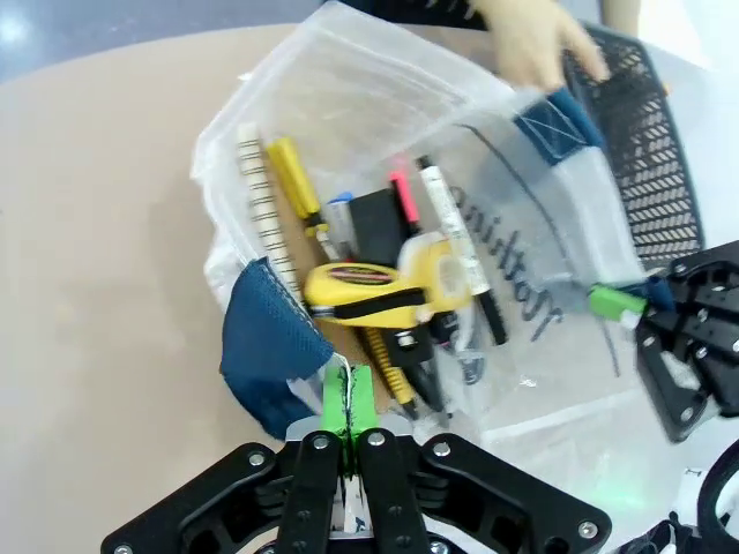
Let me know the depth of pixel column 582, row 307. Tell me briefly.

I'd say 269 mm.

So is pixel column 684, row 371 further from the camera than 300 mm, would you say? Return a boolean.

false

How far is pixel column 209, row 377 from where the picture was taken? Tell me briefly.

About 323 mm from the camera.

delta depth pixel column 38, row 247 vs pixel column 596, row 241? Tell me briefly.

49 mm.

distance camera pixel column 453, row 161
Tell me briefly.

I'd say 265 mm.

How much distance separates the camera from pixel column 67, row 142? Tell me briefly.

Roughly 288 mm.

Please determine how far apart pixel column 596, row 241 and pixel column 209, row 377 are. Tell me briefly.

The distance is about 303 mm.

